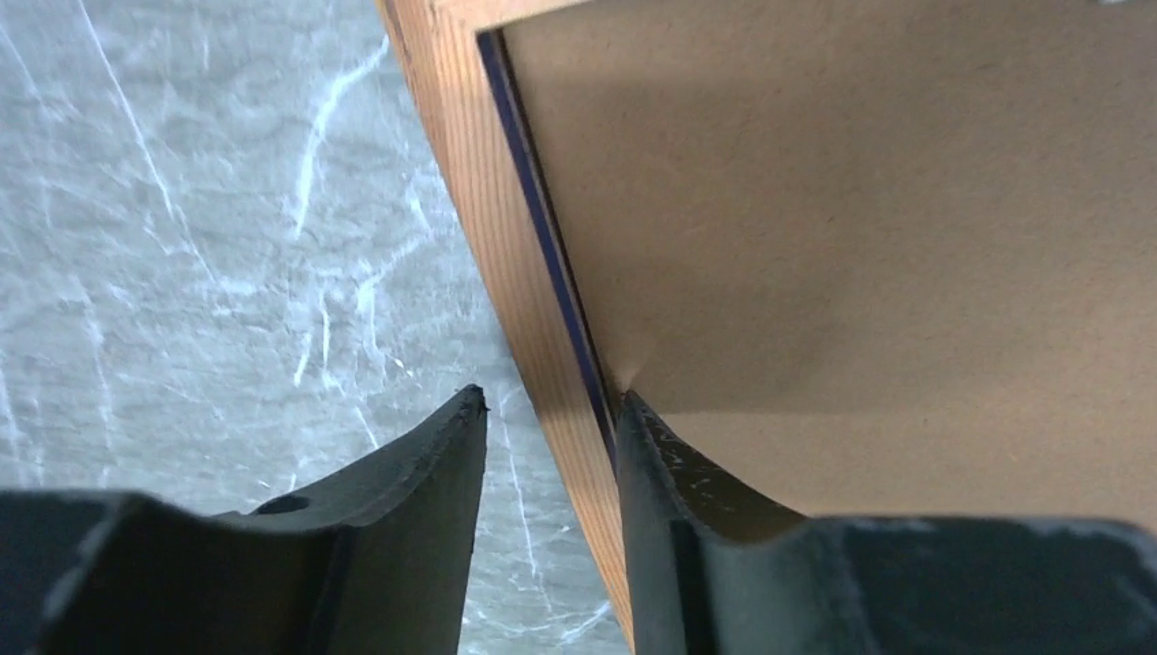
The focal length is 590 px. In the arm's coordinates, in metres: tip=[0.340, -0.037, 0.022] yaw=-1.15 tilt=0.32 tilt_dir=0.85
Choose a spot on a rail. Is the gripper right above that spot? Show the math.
Rail: at (543, 399)
Going straight down, the gripper lands at: (559, 378)
Gap right in the picture ≈ -0.004 m
Gap up in the picture ≈ -0.009 m
Picture right, in the arm's axes = (cos(yaw), sin(yaw)) = (cos(-1.15), sin(-1.15)) = (0.408, -0.913)
Picture up, in the arm's axes = (-sin(yaw), cos(yaw)) = (0.913, 0.408)
Move = gap right × picture right + gap up × picture up = -0.004 × (0.408, -0.913) + (-0.009) × (0.913, 0.408) = (-0.010, 0.000) m
Target = tip + move = (0.340, -0.037) + (-0.010, 0.000) = (0.330, -0.037) m
Distance to move = √((-0.010)² + 0.000²) = 0.010 m
Lined up (within 0.02 m)? 0.010 < 0.02, so yes
